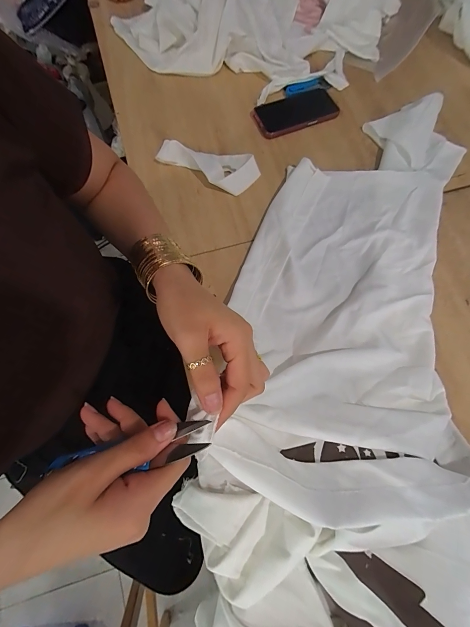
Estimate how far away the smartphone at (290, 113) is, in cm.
57.5
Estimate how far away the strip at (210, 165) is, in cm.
52.1
